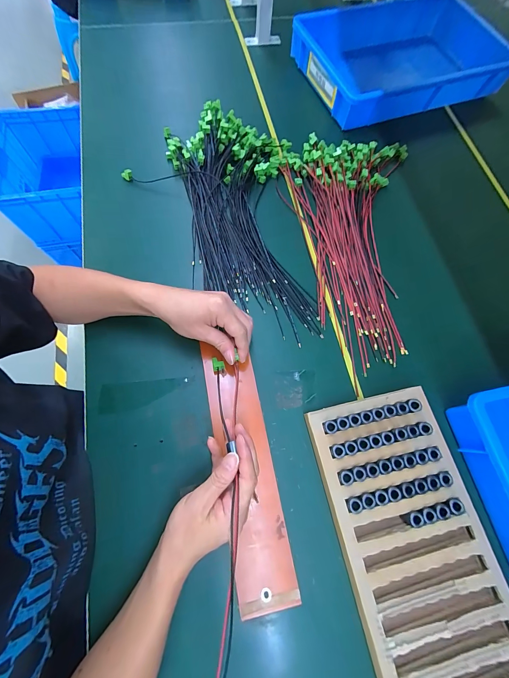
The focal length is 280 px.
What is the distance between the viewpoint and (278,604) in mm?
334

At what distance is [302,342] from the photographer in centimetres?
45.3

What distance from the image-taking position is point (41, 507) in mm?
280

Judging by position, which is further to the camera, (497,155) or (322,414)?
(497,155)

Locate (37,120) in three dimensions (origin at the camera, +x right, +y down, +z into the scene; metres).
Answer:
(-0.751, -0.752, 0.931)

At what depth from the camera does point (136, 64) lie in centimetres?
76.2

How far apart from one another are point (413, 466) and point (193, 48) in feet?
3.581

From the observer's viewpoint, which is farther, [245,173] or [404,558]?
[245,173]

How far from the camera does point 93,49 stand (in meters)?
0.728

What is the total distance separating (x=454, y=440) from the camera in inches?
16.18

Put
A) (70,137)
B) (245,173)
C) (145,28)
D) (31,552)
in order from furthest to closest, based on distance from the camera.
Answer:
1. (70,137)
2. (145,28)
3. (245,173)
4. (31,552)

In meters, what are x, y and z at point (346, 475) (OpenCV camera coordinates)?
(0.117, 0.176, 0.367)

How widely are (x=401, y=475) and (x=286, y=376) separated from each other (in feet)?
0.639

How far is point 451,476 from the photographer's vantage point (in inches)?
14.70

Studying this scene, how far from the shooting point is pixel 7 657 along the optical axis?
8.26 inches

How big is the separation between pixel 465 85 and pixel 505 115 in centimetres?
11.7

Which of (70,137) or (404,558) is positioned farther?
(70,137)

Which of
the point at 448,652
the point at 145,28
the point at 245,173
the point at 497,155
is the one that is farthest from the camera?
the point at 145,28

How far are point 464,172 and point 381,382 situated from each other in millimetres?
533

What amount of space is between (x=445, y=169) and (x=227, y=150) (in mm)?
475

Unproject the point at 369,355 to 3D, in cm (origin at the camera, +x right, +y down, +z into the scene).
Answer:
(18.3, 2.6, 45.6)

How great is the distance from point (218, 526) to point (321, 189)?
0.573 m

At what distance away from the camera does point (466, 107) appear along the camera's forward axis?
0.683m
